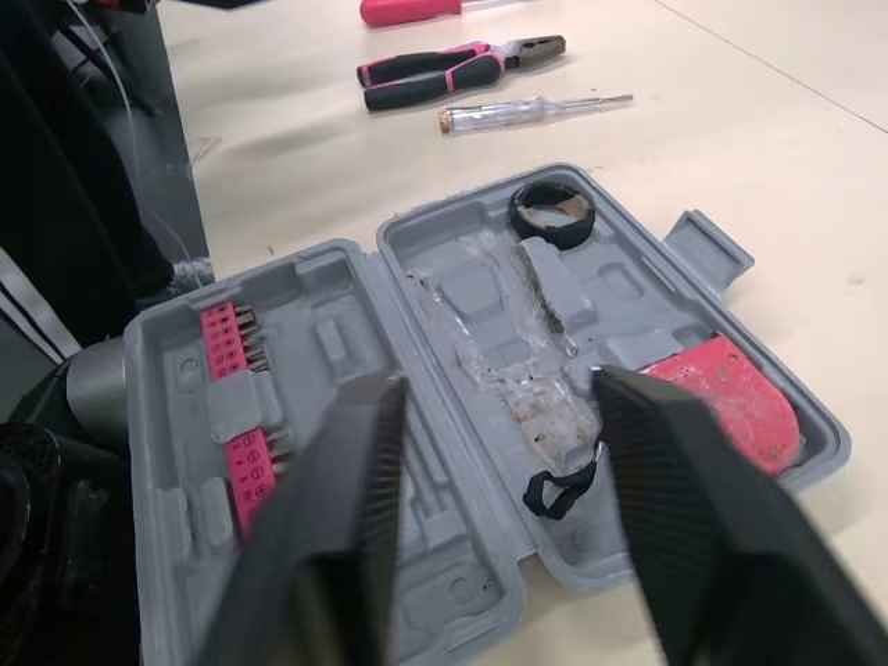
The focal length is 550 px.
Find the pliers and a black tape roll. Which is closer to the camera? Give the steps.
Pliers: pixel (398, 82), depth ≈ 39.1 cm
Black tape roll: pixel (537, 194), depth ≈ 29.8 cm
Depths: 29.8 < 39.1
Closer: black tape roll
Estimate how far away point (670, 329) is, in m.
0.239
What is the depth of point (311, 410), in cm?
23.3
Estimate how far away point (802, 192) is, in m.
0.303
